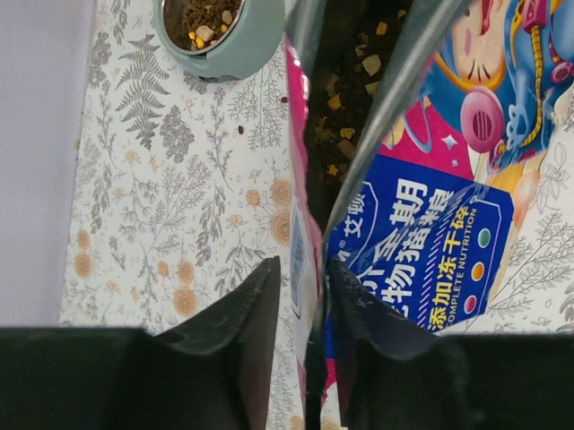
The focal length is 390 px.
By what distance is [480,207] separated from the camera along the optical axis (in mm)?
210

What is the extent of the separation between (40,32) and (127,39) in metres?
0.114

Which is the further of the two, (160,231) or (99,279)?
(99,279)

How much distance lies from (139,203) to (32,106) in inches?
7.90

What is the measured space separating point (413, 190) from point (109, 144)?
0.522 meters

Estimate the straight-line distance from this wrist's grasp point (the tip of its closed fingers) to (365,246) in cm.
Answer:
3.1

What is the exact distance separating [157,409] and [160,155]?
0.524 m

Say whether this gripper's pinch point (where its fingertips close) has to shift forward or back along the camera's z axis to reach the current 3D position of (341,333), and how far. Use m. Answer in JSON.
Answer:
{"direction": "back", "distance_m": 0.049}

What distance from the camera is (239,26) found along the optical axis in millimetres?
410

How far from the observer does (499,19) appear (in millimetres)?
184

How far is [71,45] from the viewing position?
581 mm

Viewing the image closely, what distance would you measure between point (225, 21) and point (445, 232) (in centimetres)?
36.3

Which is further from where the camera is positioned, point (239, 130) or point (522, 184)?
point (239, 130)

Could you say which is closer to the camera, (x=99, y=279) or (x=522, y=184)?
(x=522, y=184)

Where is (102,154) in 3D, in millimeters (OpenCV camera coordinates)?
(-270, -89, 581)

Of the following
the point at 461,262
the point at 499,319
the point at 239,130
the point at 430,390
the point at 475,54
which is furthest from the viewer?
the point at 239,130

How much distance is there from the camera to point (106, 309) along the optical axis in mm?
588

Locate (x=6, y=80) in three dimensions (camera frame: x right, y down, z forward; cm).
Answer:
(-36.4, -17.6, 52.0)

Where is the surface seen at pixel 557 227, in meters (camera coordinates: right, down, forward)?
(0.241, 0.012, 0.327)

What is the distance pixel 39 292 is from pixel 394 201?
2.103 ft

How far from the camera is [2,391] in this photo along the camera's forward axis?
0.104 feet

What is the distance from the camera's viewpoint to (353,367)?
74mm

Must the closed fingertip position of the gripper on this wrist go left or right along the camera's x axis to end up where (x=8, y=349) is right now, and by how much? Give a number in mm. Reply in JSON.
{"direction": "left", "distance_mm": 30}

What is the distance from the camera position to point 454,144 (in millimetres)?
175

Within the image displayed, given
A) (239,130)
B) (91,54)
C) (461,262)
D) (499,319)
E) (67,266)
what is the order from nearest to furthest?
(461,262) → (499,319) → (239,130) → (91,54) → (67,266)

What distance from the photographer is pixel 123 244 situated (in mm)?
568

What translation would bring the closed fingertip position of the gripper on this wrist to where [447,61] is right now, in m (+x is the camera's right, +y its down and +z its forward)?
(0.065, -0.089, 0.020)
